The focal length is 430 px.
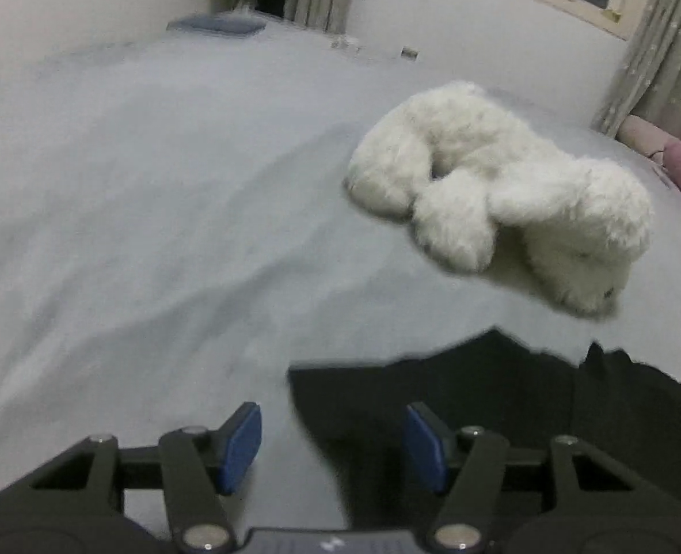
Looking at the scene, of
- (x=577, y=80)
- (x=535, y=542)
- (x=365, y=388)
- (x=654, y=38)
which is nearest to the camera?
(x=535, y=542)

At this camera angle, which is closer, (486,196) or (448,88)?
(486,196)

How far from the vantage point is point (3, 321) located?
185mm

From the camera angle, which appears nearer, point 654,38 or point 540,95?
point 654,38

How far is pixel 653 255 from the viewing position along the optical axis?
0.451 meters

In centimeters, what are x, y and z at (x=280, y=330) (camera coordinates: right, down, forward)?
(-3.2, 2.8, 22.7)

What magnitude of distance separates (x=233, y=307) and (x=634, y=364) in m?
0.288

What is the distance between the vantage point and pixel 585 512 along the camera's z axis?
58mm

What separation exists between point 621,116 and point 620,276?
6.110 feet

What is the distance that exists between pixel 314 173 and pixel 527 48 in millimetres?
1984

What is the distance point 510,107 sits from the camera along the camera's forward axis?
2.897 ft

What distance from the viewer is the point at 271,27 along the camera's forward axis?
3.661 ft

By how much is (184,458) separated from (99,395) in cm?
11.8

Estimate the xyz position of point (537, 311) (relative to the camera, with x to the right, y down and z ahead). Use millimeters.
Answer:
(145, 23, 295)

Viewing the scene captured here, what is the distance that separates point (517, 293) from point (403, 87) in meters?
0.578

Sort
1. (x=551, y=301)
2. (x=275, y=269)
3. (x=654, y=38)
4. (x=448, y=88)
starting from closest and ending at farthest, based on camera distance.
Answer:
1. (x=275, y=269)
2. (x=551, y=301)
3. (x=448, y=88)
4. (x=654, y=38)

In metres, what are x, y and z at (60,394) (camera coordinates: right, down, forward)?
(-0.130, 0.052, 0.164)

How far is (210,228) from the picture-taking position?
28.5 cm

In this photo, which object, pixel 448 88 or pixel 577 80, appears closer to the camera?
pixel 448 88

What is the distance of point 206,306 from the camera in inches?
8.97

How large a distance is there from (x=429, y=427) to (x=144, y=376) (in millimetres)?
137

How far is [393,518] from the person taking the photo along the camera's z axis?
15.4 centimetres

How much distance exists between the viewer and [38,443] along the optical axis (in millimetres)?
142
